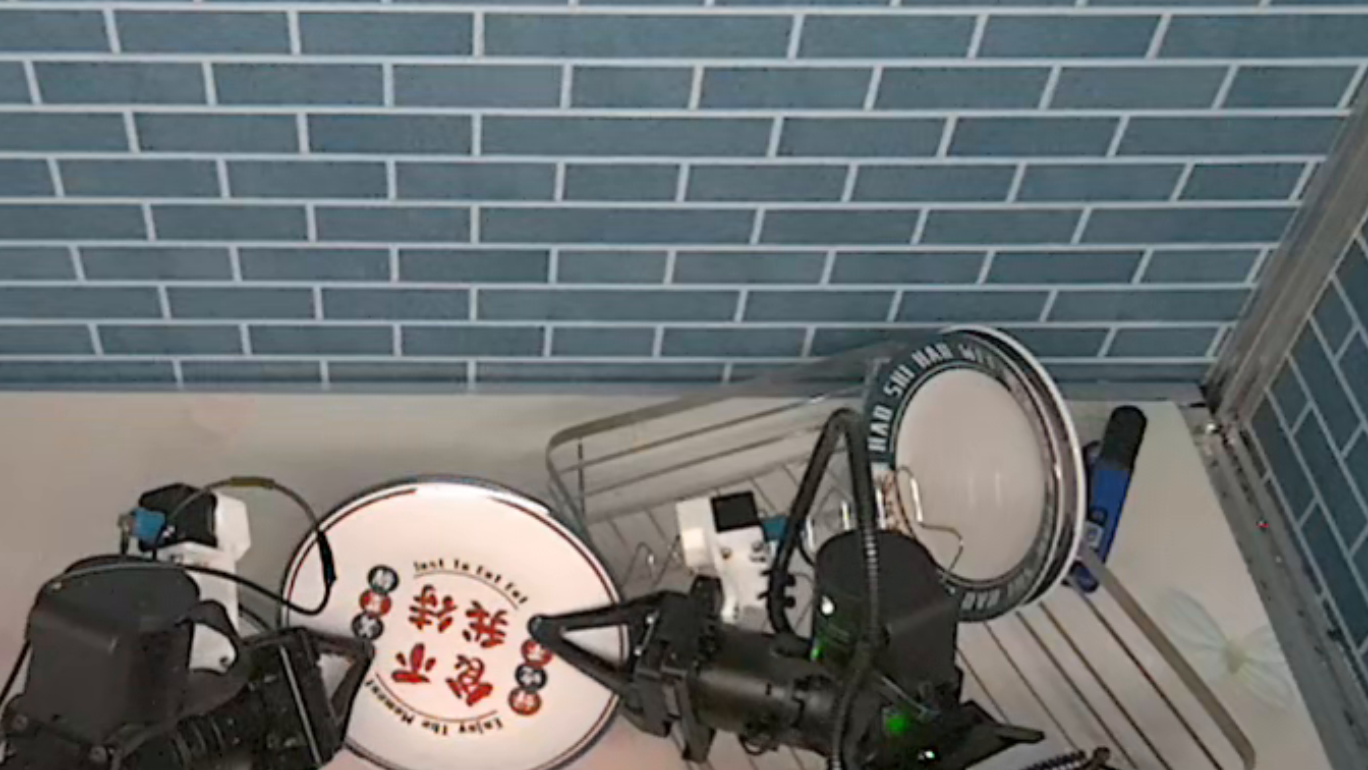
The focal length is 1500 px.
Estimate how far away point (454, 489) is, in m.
0.88
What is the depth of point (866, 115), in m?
1.07
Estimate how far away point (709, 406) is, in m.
1.08
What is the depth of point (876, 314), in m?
1.22
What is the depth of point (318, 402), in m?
1.27
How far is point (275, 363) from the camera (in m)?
1.26
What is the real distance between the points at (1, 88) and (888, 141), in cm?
63.4
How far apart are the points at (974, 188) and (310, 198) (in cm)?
49.7
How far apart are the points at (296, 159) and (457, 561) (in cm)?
38.9
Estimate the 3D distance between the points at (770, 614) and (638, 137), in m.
0.41
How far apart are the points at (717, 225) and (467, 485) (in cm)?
38.5
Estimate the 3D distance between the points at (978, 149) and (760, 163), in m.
0.16
